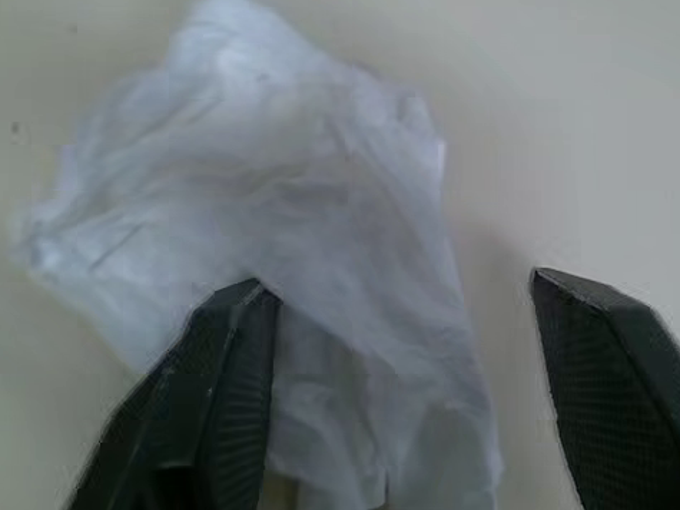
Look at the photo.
Prompt: camera to the crumpled white tissue seen at (x=266, y=247) distance pls
[A] 9 cm
[B] 4 cm
[C] 6 cm
Response: A

Prompt: camera to the point at (x=400, y=479) distance pls
[A] 4 cm
[B] 9 cm
Response: B

Prompt: camera to the point at (x=302, y=409) distance pls
[A] 9 cm
[B] 13 cm
Response: A

Prompt: camera to the point at (x=401, y=242) distance pls
[A] 3 cm
[B] 5 cm
[C] 9 cm
[D] 1 cm
Response: C

Prompt: camera to the point at (x=205, y=357) distance pls
[A] 11 cm
[B] 7 cm
Response: B

Prompt: camera to the point at (x=126, y=103) distance pls
[A] 10 cm
[B] 20 cm
Response: A

